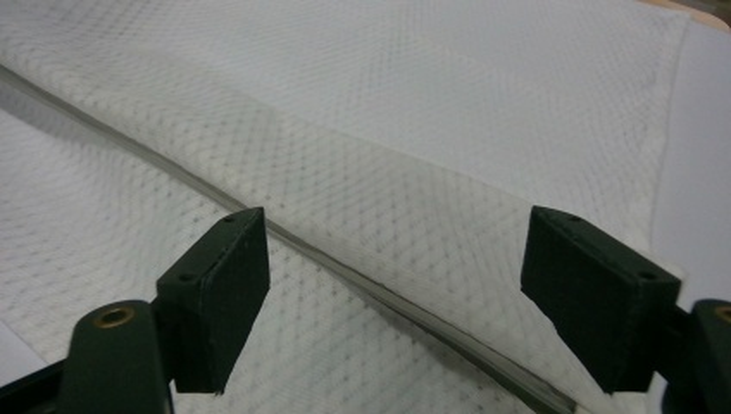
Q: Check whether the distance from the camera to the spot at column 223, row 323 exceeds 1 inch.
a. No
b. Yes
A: b
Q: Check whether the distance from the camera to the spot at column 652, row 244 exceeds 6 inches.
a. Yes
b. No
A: a
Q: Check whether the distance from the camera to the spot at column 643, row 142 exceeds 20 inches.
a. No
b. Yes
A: a
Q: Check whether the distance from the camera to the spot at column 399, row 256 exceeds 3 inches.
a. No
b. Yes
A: b
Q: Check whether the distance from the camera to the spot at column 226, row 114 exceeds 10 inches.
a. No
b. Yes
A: a
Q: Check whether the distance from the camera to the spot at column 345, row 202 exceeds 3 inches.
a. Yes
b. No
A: a
